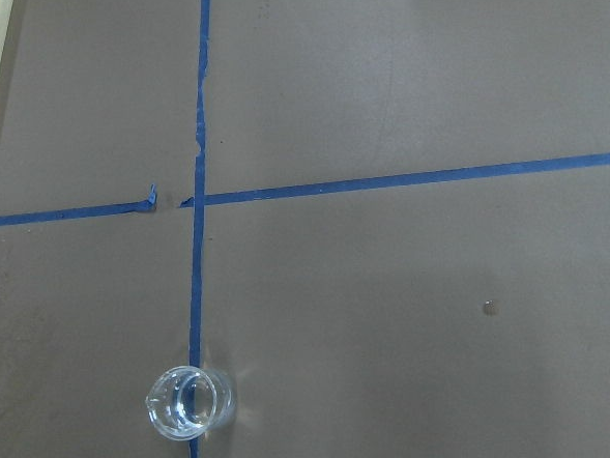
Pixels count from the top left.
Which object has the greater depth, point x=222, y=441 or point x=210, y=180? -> point x=210, y=180
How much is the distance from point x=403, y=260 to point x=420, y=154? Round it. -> 0.10 m
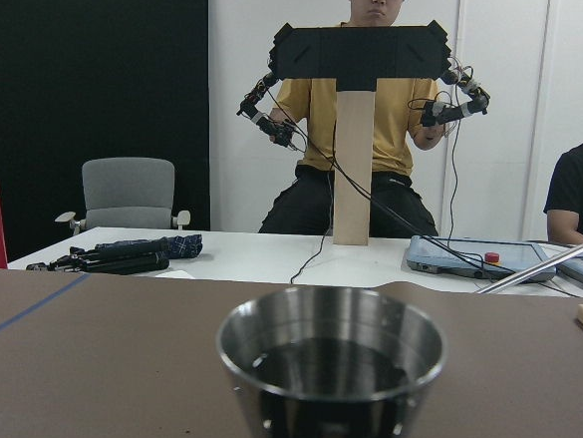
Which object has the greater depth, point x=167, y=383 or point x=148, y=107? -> point x=148, y=107
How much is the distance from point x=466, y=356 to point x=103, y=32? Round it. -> 2.32 m
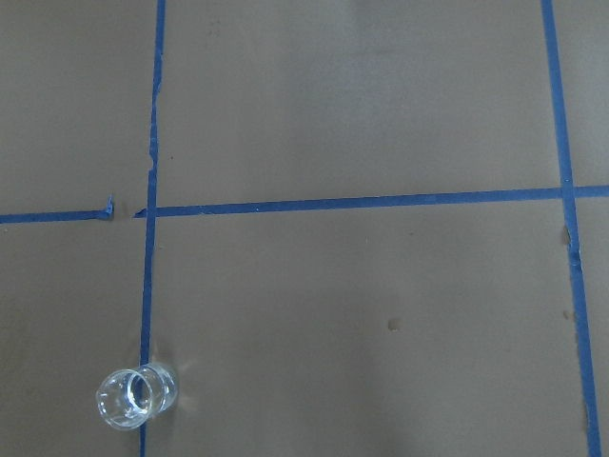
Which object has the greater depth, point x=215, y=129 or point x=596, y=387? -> point x=215, y=129
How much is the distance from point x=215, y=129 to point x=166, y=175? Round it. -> 0.07 m
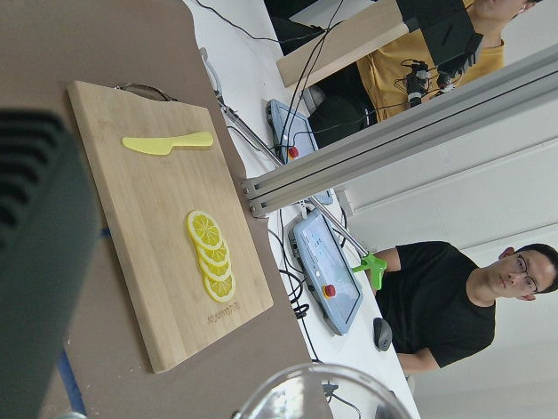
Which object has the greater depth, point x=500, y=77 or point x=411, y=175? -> point x=411, y=175
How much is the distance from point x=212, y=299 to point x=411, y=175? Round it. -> 2.13 m
